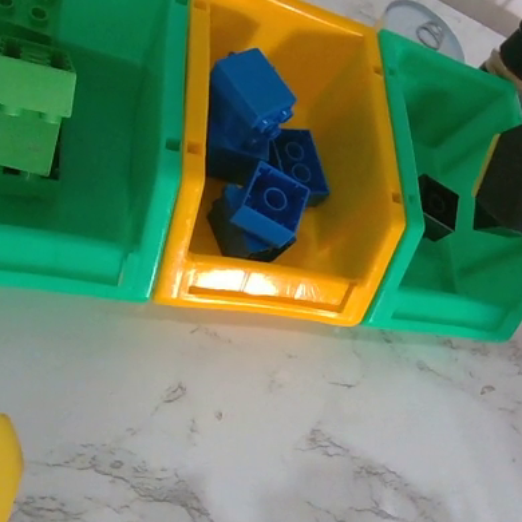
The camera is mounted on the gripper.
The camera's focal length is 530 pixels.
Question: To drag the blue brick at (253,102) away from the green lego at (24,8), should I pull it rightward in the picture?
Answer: yes

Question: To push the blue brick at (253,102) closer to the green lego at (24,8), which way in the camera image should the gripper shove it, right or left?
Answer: left

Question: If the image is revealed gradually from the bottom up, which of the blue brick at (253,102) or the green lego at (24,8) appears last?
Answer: the green lego

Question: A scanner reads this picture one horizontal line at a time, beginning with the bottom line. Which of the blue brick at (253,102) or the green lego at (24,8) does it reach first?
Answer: the blue brick

